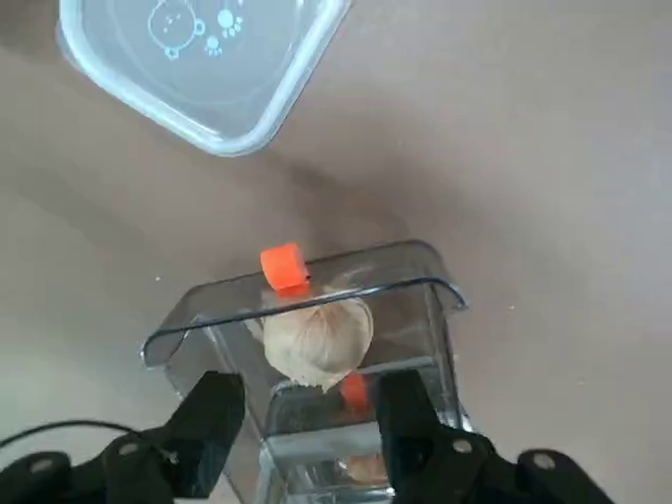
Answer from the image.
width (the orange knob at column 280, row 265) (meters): 0.017
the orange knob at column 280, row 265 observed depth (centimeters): 16.3
